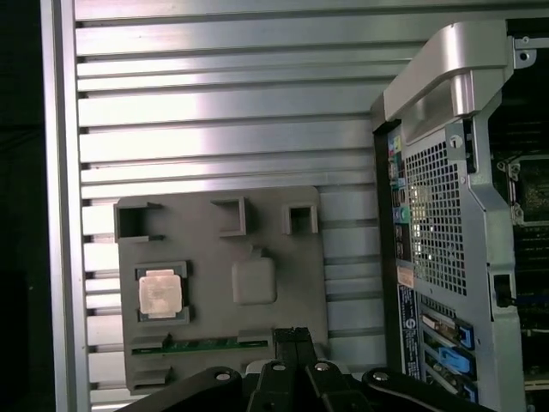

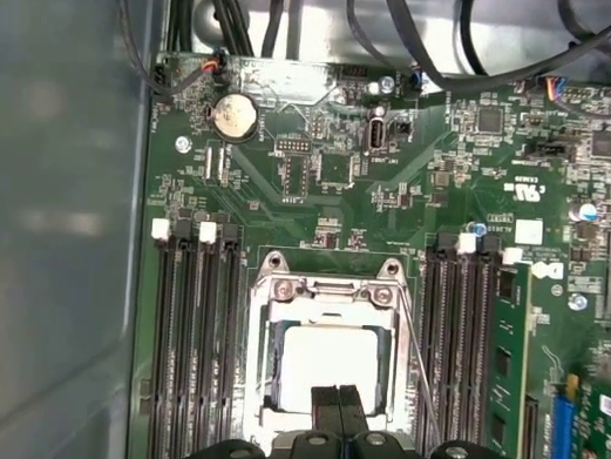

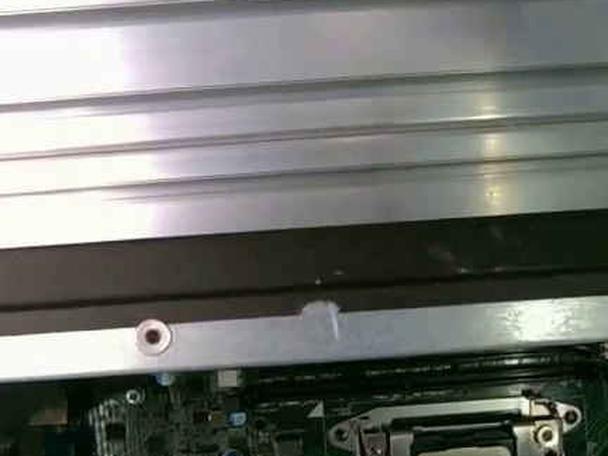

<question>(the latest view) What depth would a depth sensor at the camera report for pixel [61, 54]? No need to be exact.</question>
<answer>approx. 25 centimetres</answer>
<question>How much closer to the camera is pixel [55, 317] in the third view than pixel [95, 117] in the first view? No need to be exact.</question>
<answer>30 centimetres</answer>
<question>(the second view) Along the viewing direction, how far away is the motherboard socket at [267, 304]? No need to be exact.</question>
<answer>approx. 22 centimetres</answer>
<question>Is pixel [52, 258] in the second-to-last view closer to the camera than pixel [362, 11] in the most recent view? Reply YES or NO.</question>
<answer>YES</answer>
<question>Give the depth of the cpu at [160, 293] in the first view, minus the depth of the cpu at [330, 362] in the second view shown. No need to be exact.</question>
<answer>13 centimetres</answer>
